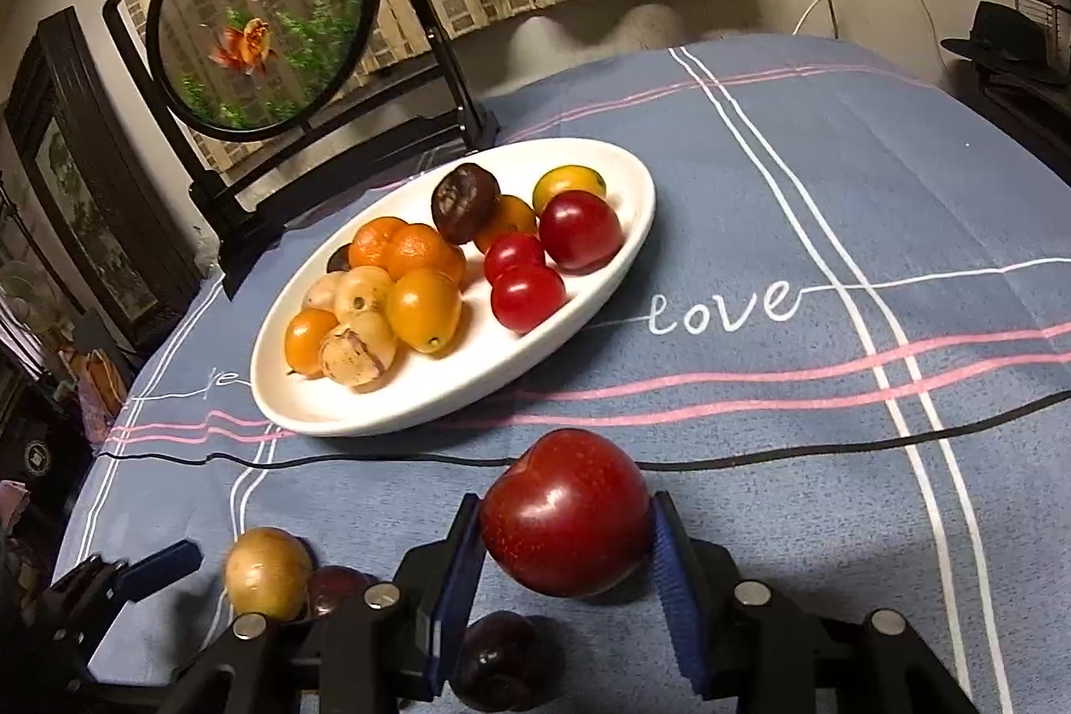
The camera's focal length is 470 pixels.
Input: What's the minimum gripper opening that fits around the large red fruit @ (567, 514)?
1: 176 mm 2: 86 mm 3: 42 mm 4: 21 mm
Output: 3: 42 mm
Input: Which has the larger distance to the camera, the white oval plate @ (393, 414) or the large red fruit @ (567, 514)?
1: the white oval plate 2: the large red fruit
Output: 1: the white oval plate
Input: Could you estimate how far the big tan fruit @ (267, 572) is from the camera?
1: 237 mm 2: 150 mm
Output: 2: 150 mm
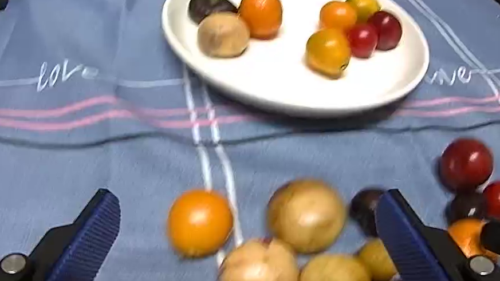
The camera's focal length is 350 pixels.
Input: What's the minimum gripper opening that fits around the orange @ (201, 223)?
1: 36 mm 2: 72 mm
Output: 1: 36 mm
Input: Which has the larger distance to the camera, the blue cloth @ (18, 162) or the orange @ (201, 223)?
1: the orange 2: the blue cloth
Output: 2: the blue cloth
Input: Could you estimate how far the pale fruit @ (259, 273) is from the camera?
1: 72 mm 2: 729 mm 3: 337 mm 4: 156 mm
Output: 4: 156 mm
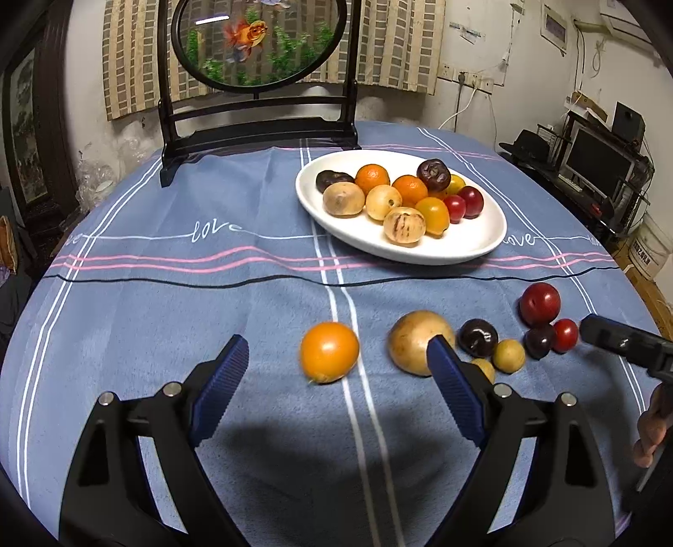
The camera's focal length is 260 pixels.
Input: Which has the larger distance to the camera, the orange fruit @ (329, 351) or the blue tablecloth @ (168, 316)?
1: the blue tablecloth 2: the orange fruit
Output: 1: the blue tablecloth
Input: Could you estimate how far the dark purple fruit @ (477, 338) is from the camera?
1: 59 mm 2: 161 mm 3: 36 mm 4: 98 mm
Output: 2: 161 mm
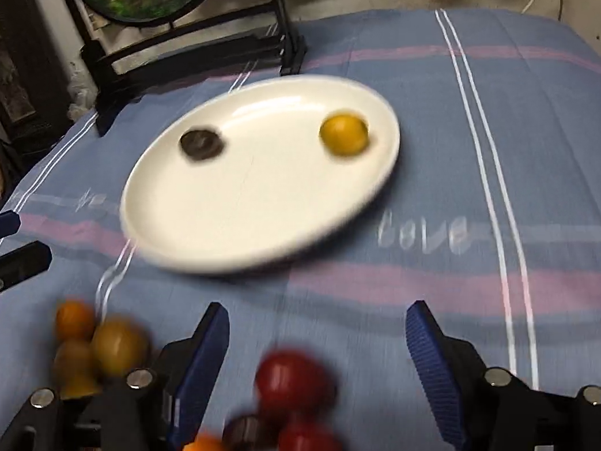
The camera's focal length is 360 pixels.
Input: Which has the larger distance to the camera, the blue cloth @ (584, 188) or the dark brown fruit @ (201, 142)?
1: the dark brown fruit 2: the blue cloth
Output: 1: the dark brown fruit
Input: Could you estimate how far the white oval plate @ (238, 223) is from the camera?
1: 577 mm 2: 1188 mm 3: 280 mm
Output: 3: 280 mm
